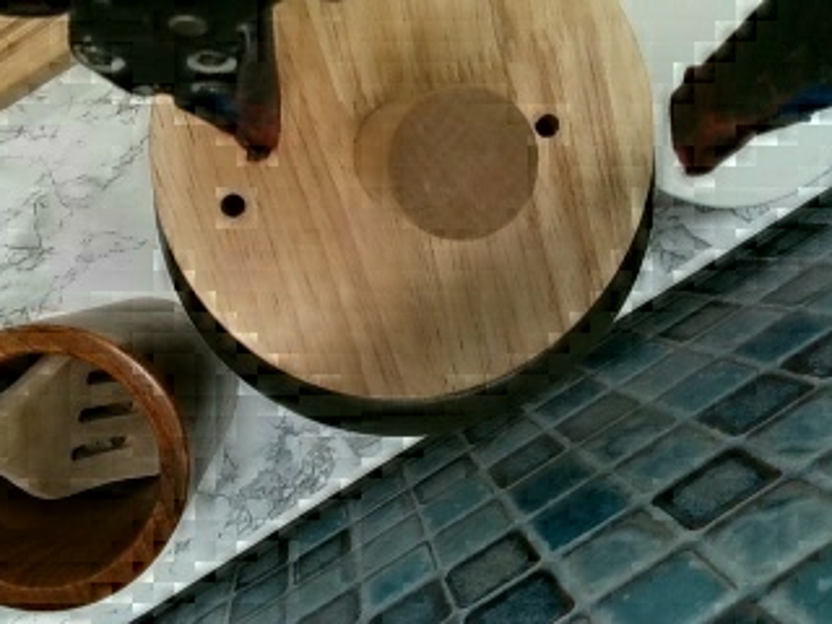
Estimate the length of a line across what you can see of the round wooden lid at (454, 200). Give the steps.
Real size ≈ 14.2 cm
Endpoints: (157, 200), (646, 200)
Size in the image = 646 − 157 = 489 px
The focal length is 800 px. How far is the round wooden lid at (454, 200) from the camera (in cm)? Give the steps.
Distance from the camera = focal length × real size ÷ size in the image = 800 × 14.2 ÷ 489 = 23.2 cm
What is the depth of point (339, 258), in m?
0.23
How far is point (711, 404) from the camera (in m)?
0.29
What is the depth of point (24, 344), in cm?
24.6
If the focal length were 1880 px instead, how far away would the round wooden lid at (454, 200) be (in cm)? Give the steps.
Distance from the camera = focal length × real size ÷ size in the image = 1880 × 14.2 ÷ 489 = 54.6 cm
